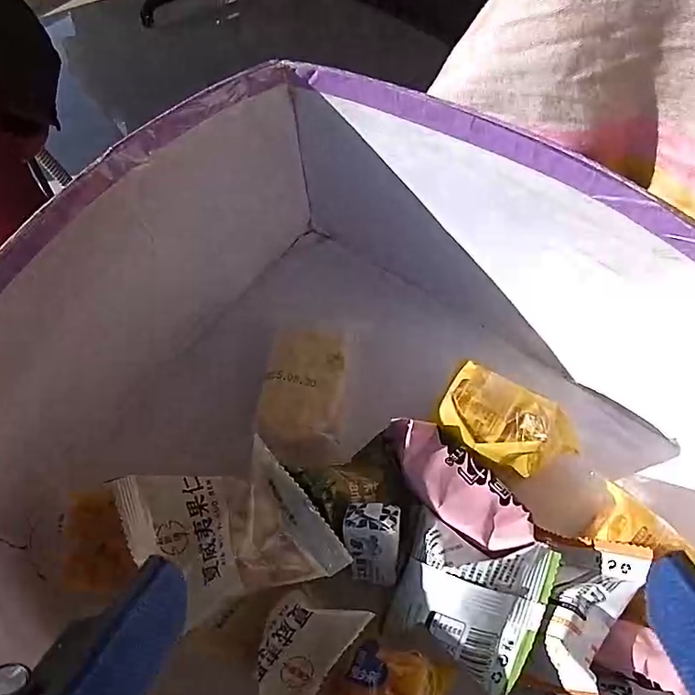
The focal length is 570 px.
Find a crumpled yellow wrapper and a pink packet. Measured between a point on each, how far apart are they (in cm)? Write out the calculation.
Crumpled yellow wrapper: at (504, 419), depth ≈ 22.8 cm
Pink packet: at (467, 488), depth ≈ 22.5 cm
Difference in the image plane ≈ 3.1 cm
Depth difference = 22.8 - 22.5 = 0.3 cm
Total distance = √(difference in the image plane² + depth difference²) = √(3.1² + 0.3²) = 3.1 cm
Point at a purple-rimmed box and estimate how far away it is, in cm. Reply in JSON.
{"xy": [604, 186], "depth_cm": 19.1}
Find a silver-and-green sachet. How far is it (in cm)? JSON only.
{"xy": [476, 616], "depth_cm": 19.4}
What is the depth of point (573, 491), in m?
0.25
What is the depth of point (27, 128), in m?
0.39
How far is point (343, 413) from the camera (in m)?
0.26
